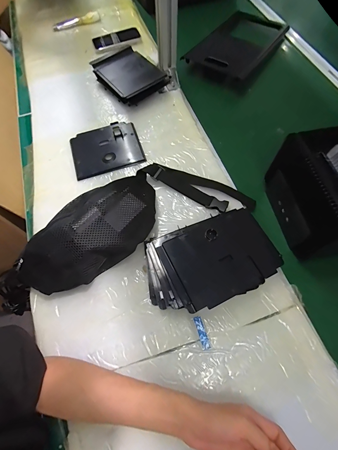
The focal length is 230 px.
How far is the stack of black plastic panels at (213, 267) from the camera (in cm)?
40.1
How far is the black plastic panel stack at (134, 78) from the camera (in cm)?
62.3
